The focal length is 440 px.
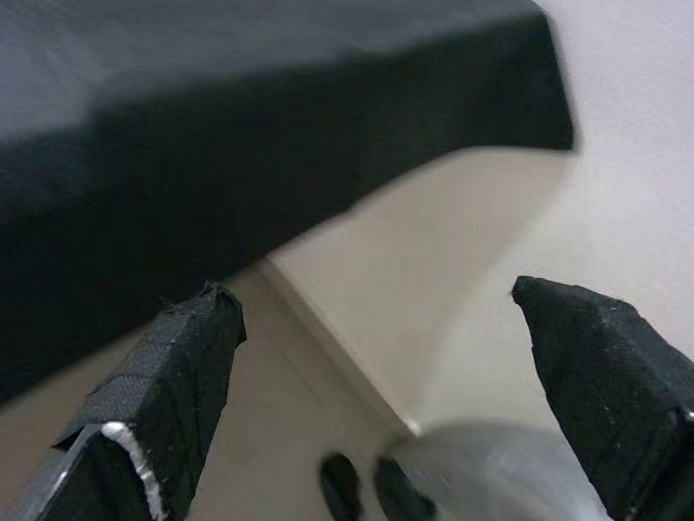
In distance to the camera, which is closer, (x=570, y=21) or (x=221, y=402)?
(x=221, y=402)

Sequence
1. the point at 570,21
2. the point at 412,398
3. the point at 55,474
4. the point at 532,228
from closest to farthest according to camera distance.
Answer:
1. the point at 55,474
2. the point at 570,21
3. the point at 532,228
4. the point at 412,398

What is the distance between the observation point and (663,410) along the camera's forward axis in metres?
0.063

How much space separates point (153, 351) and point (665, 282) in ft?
1.422

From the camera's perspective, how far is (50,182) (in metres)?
0.123

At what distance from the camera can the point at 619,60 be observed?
326 mm

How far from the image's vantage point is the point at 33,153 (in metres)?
0.119

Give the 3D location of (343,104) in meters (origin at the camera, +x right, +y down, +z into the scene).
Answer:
(-0.004, -0.066, 0.188)

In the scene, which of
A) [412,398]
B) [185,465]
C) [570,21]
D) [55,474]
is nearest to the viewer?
[55,474]

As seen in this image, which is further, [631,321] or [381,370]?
[381,370]

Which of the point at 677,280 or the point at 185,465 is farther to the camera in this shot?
the point at 677,280

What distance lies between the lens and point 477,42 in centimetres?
25.4

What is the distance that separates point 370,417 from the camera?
0.847m

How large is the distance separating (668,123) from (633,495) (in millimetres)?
347

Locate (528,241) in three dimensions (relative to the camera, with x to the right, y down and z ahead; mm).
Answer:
(179, -18, 449)

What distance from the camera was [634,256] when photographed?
1.271 feet

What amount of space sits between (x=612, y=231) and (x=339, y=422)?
1.989 ft

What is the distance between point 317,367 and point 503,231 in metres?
0.523

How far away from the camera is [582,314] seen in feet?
0.268

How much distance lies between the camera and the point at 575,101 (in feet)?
1.172

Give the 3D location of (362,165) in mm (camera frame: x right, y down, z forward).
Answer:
(5, -47, 221)

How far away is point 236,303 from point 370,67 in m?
0.133

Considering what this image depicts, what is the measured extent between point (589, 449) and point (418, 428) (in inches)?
31.53
